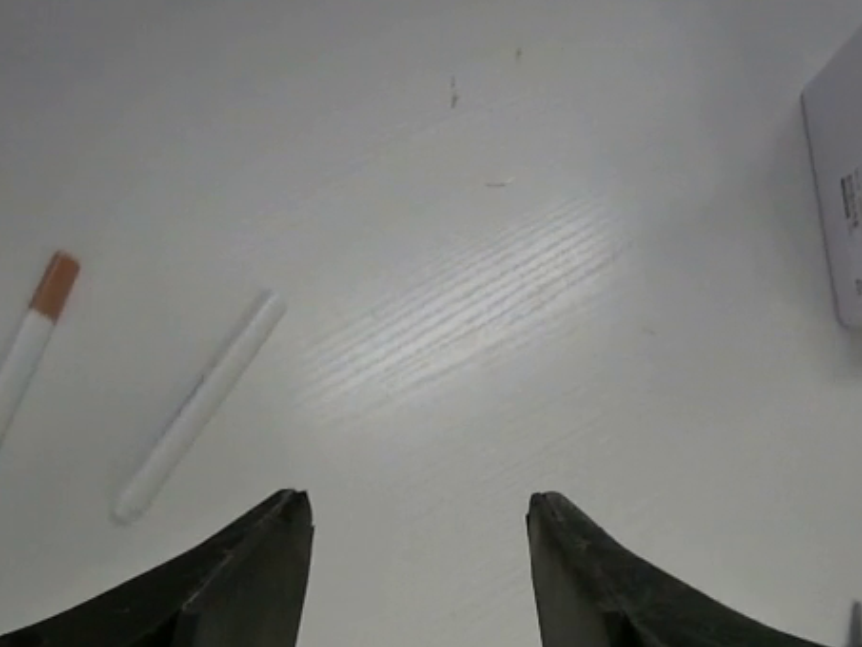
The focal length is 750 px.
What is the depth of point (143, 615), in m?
0.084
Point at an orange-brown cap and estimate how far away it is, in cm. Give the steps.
Location: (56, 284)
Endpoints: (42, 313), (70, 255)
Apparent span = √((70 - 42)² + (313 - 255)²) = 64 px
Actual span ≈ 3.0 cm
Depth = focal length · actual span / apparent span = 750 · 3.0 / 64 = 35.2 cm
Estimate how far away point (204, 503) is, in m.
0.331
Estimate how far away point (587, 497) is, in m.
0.351
